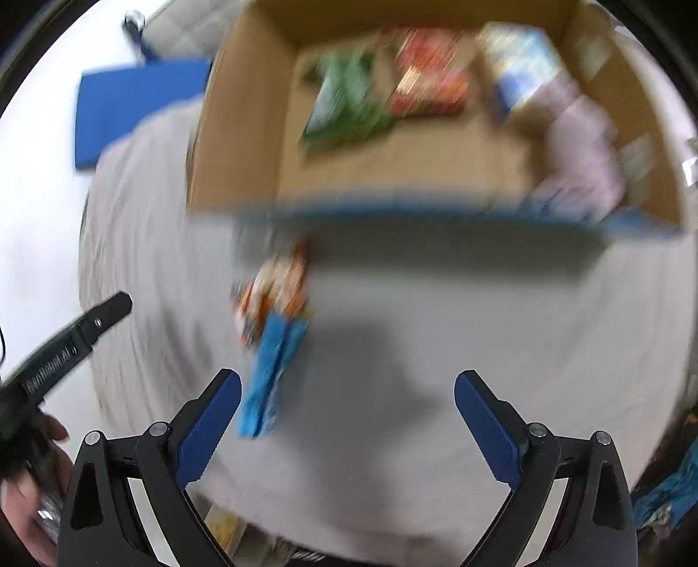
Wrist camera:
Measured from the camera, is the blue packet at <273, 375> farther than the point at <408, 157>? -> yes
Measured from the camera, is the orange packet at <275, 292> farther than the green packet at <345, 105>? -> yes
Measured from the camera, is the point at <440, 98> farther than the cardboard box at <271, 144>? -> no
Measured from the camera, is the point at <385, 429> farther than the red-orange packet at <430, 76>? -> yes
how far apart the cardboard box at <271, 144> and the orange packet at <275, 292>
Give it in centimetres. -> 15.1 centimetres
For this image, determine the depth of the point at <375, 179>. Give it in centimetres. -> 21.7 centimetres
